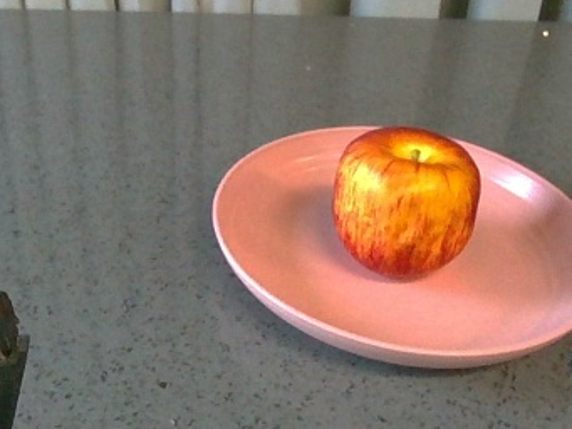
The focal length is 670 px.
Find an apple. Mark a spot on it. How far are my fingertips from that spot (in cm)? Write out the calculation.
Where the fingertips would meet: at (285, 301), depth ≈ 10.2 cm
Apple: at (406, 183), depth ≈ 30.1 cm
Ahead = object depth - fingertip depth = 30.1 - 10.2 = 19.9 cm
Right of the fingertips ≈ 7.2 cm
Down from the fingertips ≈ -1.1 cm
Distance = √(ahead² + right² + down²) = √(19.9² + 7.2² + (-1.1)²) = 21.2 cm
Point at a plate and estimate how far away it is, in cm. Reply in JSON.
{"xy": [504, 300], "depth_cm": 32.1}
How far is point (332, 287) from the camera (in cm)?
32.8
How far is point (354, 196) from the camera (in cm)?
31.5
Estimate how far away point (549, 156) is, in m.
0.461
